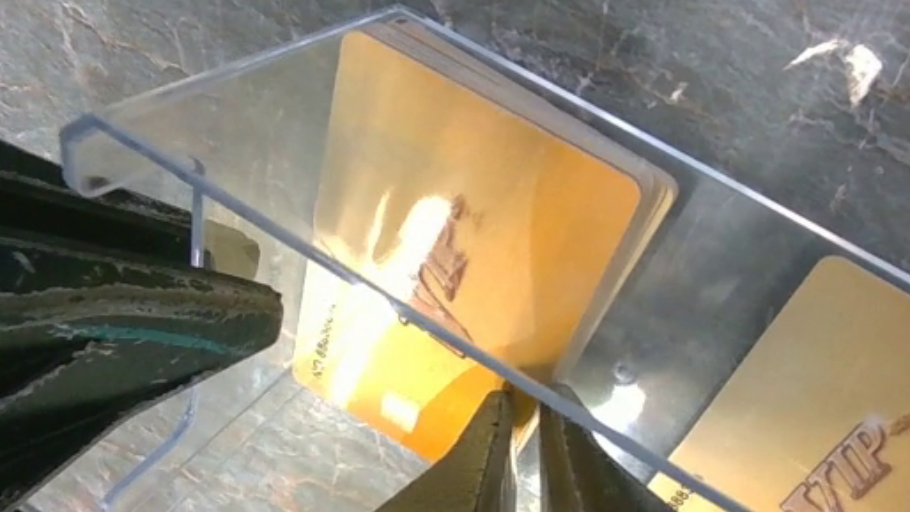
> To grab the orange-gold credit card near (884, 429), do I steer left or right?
Right.
